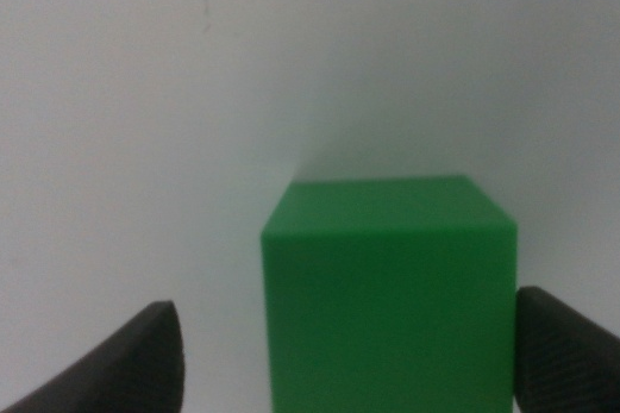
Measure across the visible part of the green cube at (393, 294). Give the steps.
True span ≈ 5.2 cm
Edges: (265, 294), (514, 294)
Span in pixels = 514 - 265 = 249 px
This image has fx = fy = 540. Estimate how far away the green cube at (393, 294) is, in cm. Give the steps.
Depth = focal length × true span / span in pixels = 540 × 5.2 / 249 = 11.3 cm
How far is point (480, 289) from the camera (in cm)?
11.2
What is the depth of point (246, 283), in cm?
16.7
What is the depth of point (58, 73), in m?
0.158
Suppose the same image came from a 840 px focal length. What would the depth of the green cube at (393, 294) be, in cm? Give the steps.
Depth = focal length × true span / span in pixels = 840 × 5.2 / 249 = 17.5 cm
